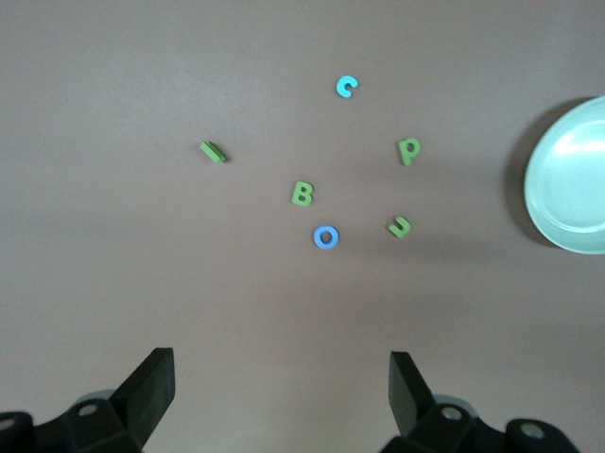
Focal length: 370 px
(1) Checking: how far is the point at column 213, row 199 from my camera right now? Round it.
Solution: about 50 centimetres
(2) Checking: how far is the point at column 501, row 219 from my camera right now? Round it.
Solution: about 49 centimetres
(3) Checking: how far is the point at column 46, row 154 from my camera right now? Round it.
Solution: about 49 centimetres
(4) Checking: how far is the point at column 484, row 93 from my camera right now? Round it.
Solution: about 45 centimetres
